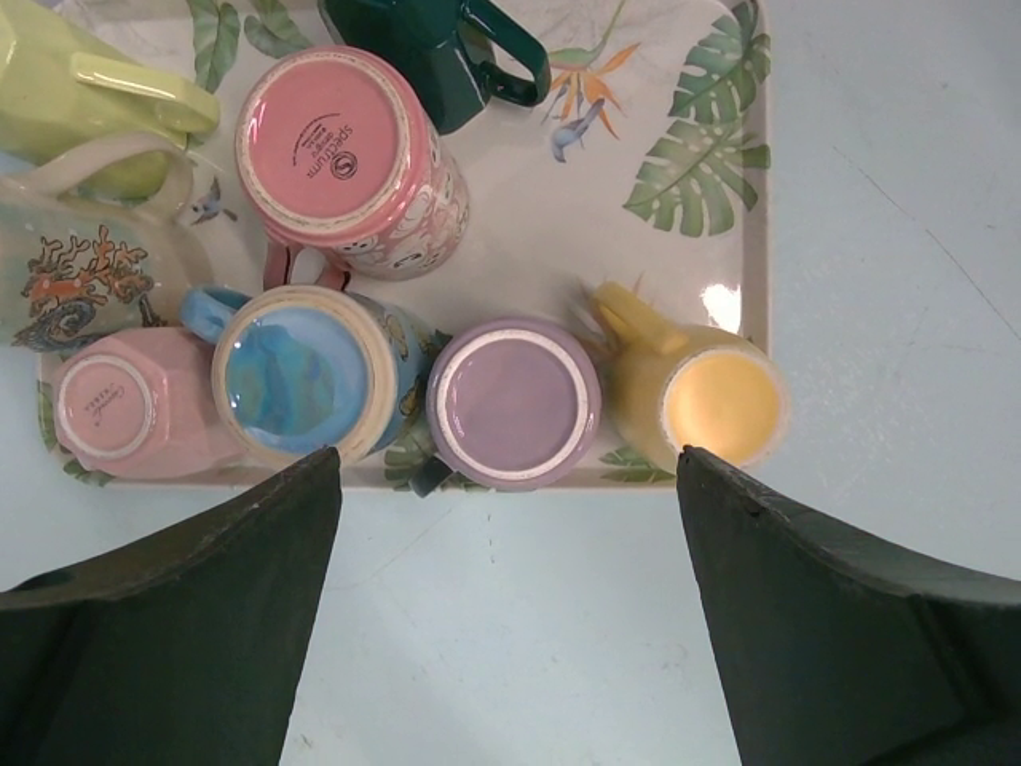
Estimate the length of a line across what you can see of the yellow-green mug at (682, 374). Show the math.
Actual span ≈ 6.5 cm
Endpoints: (647, 457), (704, 325)
Span in pixels = √((704 − 647)² + (457 − 325)²) = 144 px
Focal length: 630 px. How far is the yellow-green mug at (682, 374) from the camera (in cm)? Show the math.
Distance from the camera = focal length × actual span ÷ span in pixels = 630 × 6.5 ÷ 144 = 28.4 cm
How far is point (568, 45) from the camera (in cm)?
36.8
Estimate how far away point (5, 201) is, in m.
0.26
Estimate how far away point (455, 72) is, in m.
0.32
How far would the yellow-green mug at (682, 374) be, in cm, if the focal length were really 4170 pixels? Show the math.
Distance from the camera = focal length × actual span ÷ span in pixels = 4170 × 6.5 ÷ 144 = 188.2 cm
